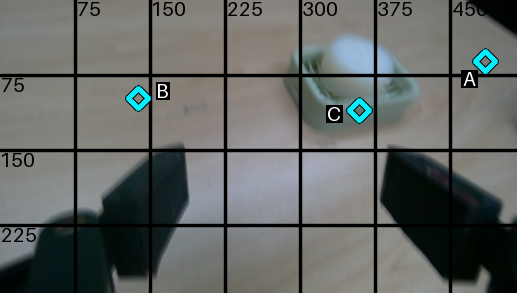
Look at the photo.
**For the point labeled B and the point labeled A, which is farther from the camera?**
Looks like the point labeled A.

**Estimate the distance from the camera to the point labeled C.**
Close to 9.5 inches.

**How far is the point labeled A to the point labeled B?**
I get 18.7 inches.

